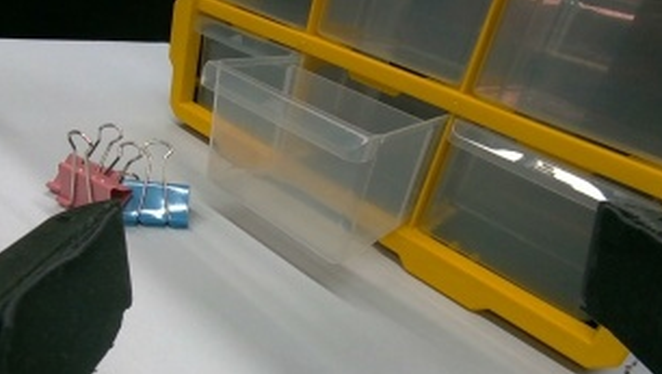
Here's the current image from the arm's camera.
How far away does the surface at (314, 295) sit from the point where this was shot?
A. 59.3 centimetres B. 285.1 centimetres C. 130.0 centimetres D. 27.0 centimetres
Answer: D. 27.0 centimetres
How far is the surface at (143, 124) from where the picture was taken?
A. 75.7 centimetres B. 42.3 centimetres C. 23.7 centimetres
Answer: B. 42.3 centimetres
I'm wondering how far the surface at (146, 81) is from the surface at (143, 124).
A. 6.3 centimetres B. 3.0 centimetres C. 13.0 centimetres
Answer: C. 13.0 centimetres
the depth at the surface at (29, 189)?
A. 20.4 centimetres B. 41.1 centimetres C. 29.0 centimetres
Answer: C. 29.0 centimetres
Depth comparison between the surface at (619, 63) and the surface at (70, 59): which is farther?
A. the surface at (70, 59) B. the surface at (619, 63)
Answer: A. the surface at (70, 59)
